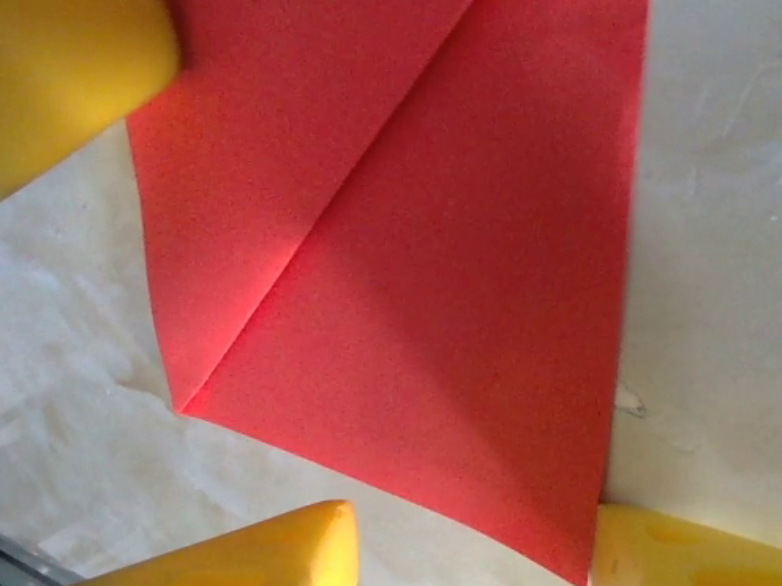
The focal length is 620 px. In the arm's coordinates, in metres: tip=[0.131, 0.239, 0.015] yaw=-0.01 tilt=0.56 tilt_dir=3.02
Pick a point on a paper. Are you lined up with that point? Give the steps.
Paper: pixel (444, 228)
Going straight down, the gripper lands at: (504, 501)
Error right in the picture ≈ -0.010 m
Error up in the picture ≈ 0.044 m
Picture right, in the arm's axes = (cos(yaw), sin(yaw)) = (cos(-0.01), sin(-0.01)) = (1.000, -0.010)
Picture up, in the arm's axes = (-sin(yaw), cos(yaw)) = (0.010, 1.000)
Move = error right * picture right + error up * picture up = -0.010 * (1.000, -0.010) + 0.044 * (0.010, 1.000) = (-0.010, 0.044) m
New position = tip + move = (0.131, 0.239) + (-0.010, 0.044) = (0.121, 0.283) m
Distance to move = sqrt((-0.010)^2 + 0.044^2) = 0.045 m
Lined up (within 0.02 m)? 0.045 >= 0.02, so no
